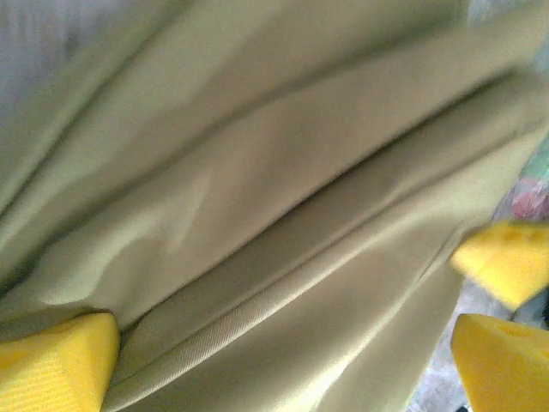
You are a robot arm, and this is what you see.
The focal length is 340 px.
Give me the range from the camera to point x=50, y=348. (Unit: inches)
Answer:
Its depth is about 2.8 inches.
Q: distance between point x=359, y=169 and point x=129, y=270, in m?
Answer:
The distance is about 0.086 metres.
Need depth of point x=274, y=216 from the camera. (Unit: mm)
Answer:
Depth: 110 millimetres.
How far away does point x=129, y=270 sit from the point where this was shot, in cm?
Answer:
Around 9.2 centimetres.
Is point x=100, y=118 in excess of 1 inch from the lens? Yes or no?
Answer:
yes
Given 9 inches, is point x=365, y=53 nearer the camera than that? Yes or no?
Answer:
yes
